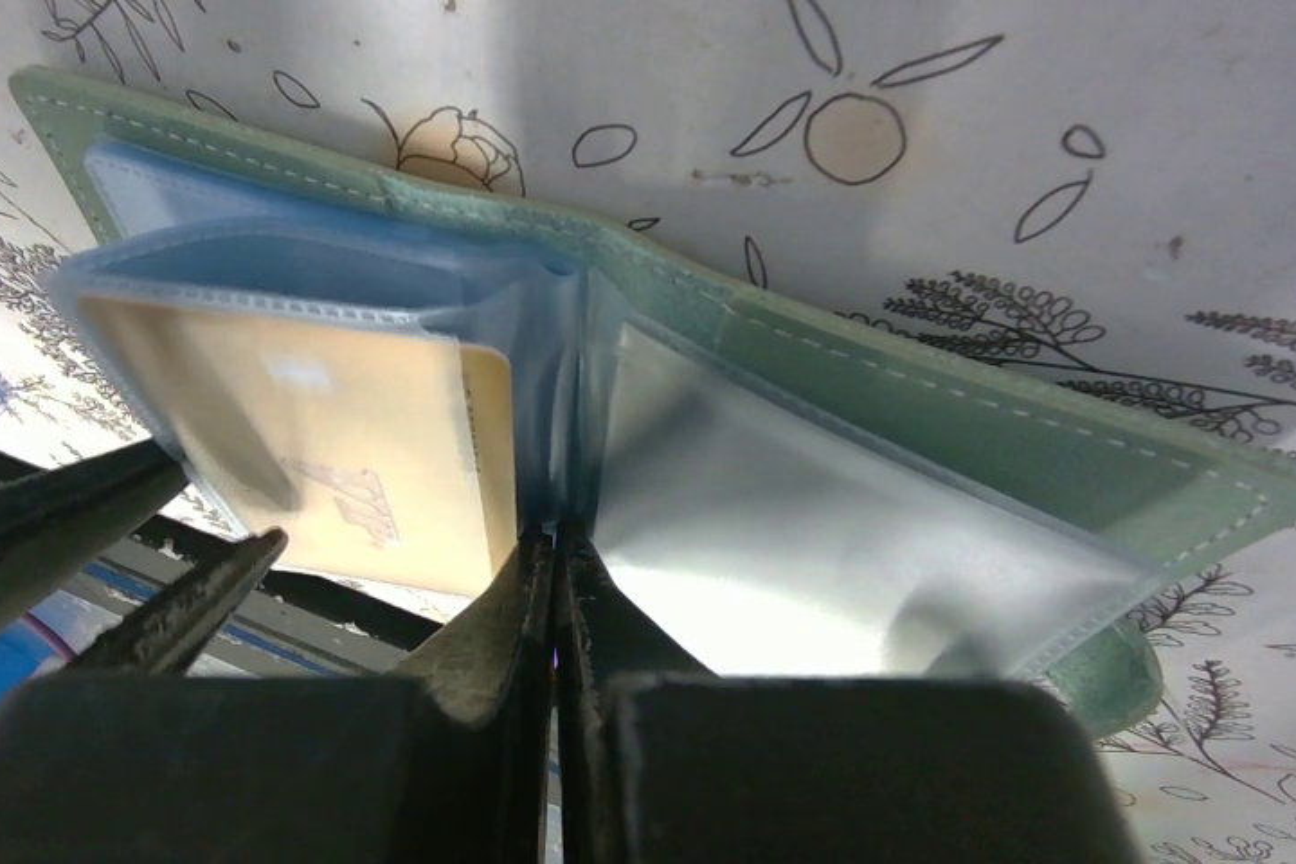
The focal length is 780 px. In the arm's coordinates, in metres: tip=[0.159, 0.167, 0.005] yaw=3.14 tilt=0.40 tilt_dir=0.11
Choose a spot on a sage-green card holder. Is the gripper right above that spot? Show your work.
Sage-green card holder: pixel (1170, 490)
Spot straight below the gripper: (561, 524)
Gap right in the picture ~ 0.074 m
Gap up in the picture ~ 0.058 m
Picture right, in the arm's axes = (cos(yaw), sin(yaw)) = (cos(3.14), sin(3.14)) = (-1.000, 0.002)
Picture up, in the arm's axes = (-sin(yaw), cos(yaw)) = (-0.002, -1.000)
Move = gap right * picture right + gap up * picture up = 0.074 * (-1.000, 0.002) + 0.058 * (-0.002, -1.000) = (-0.074, -0.058) m
New position = tip + move = (0.159, 0.167) + (-0.074, -0.058) = (0.085, 0.109) m
Length of the move = sqrt((-0.074)**2 + (-0.058)**2) = 0.094 m
Lined up (within 0.02 m)? 0.094 >= 0.02, so no
